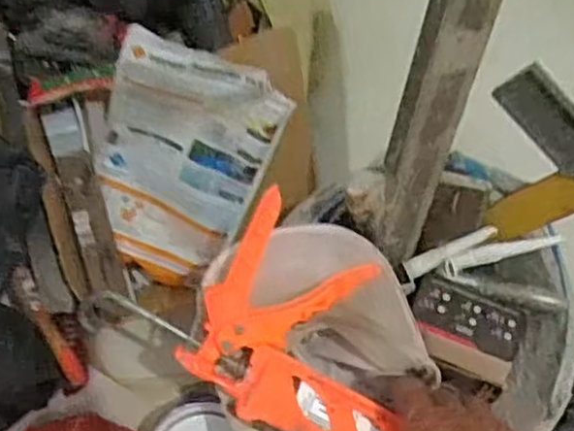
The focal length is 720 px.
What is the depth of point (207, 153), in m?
0.66
